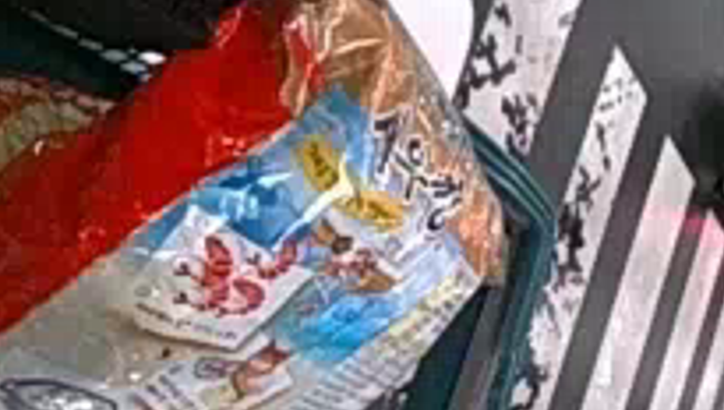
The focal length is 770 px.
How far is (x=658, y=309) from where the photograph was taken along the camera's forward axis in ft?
11.13

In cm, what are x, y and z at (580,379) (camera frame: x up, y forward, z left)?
(-66.6, 280.0, -83.2)

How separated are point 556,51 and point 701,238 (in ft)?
6.73

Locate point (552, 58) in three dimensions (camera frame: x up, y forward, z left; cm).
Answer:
(42.3, 217.4, -55.2)

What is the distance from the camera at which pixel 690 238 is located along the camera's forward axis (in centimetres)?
358.7

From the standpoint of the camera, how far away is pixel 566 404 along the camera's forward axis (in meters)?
2.74

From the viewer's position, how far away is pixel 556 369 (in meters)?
2.60

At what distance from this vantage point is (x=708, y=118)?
3.42 m

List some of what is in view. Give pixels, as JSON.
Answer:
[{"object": "crate", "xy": [517, 337]}]

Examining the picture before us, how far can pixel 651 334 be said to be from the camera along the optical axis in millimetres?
3366

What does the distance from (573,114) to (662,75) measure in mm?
757

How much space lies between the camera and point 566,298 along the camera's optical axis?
256.5 centimetres

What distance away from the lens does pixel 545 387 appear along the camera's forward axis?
2.56 meters

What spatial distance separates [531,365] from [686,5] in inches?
63.27
